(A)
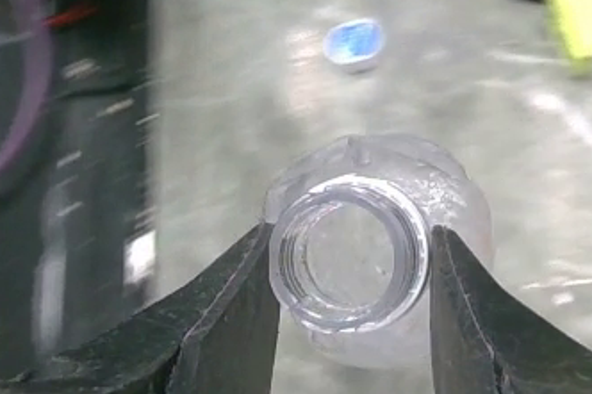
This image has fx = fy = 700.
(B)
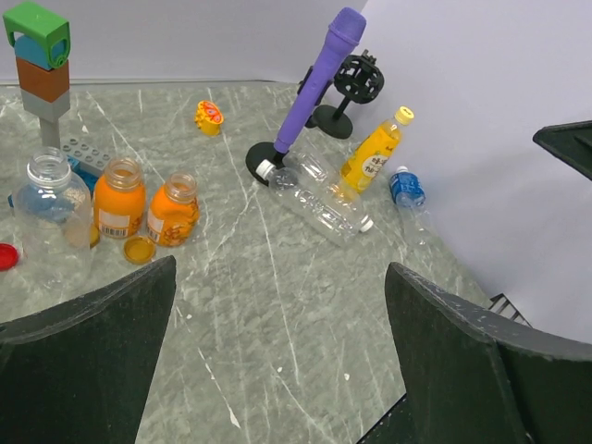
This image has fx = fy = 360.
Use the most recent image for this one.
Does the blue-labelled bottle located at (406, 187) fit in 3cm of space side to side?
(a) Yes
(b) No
b

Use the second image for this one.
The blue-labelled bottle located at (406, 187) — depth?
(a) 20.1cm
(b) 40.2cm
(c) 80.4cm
c

